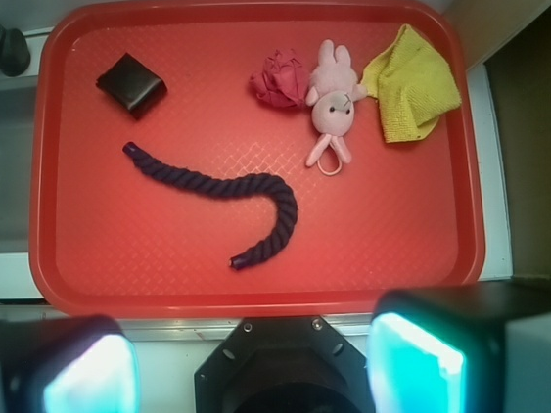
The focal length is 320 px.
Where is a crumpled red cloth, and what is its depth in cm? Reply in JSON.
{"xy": [280, 78], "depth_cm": 27.0}
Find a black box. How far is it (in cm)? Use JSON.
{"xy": [131, 84], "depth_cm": 28.3}
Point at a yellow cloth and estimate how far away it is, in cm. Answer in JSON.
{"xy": [410, 84], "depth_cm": 27.6}
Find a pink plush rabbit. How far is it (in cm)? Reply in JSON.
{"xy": [334, 101], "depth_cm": 27.3}
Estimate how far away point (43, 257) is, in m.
0.28
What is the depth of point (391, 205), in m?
0.30
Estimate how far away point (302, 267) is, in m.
0.29
